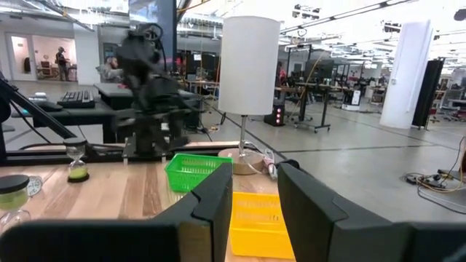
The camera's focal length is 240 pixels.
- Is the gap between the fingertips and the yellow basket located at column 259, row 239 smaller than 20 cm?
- No.
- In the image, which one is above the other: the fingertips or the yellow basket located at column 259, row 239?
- The fingertips.
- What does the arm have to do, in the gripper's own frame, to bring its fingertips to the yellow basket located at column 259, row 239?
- 2.8 cm right, then 21.9 cm down, then 17.9 cm forward.
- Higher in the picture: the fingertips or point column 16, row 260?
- The fingertips.
